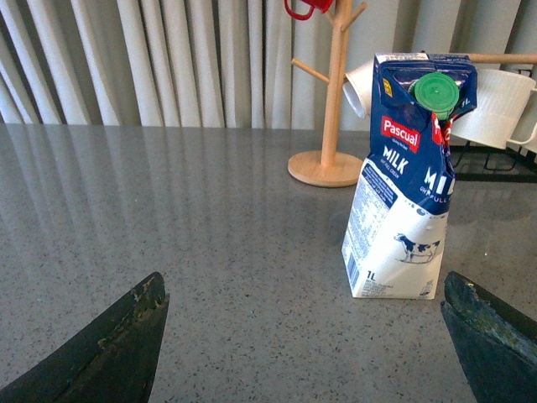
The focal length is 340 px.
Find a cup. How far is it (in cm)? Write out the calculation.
Position in the image: (504, 91)
Edges: (490, 146), (508, 72)
Size in pixels = √((508 − 490)² + (146 − 72)²) = 76 px
Real size ≈ 9.8 cm
Distance from the camera = focal length × real size ÷ size in pixels = 340 × 9.8 ÷ 76 = 43.8 cm
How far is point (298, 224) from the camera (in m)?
0.407
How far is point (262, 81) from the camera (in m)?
0.690
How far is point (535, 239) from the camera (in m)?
0.386
